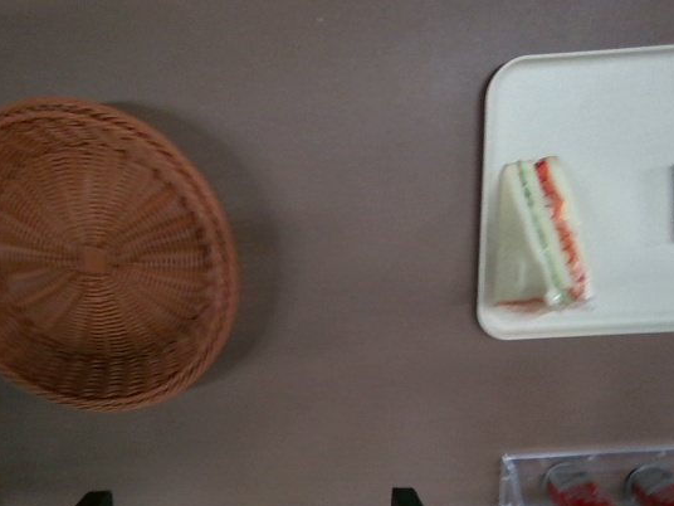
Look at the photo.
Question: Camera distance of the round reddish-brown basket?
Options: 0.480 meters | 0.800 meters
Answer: 0.480 meters

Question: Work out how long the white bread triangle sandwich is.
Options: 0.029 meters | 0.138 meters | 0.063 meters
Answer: 0.138 meters

